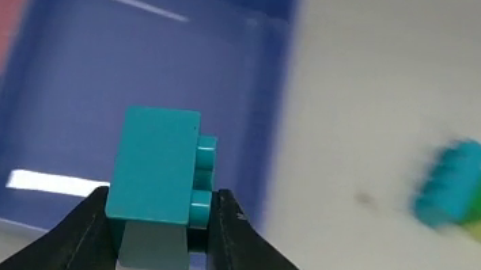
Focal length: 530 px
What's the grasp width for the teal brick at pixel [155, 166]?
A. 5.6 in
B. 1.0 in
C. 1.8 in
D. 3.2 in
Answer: B
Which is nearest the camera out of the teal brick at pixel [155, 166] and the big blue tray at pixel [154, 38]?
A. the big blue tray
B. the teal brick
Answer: B
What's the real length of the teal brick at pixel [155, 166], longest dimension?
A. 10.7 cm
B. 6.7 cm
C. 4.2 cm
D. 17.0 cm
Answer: C
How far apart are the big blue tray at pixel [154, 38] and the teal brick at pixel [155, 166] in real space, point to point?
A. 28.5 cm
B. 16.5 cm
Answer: A
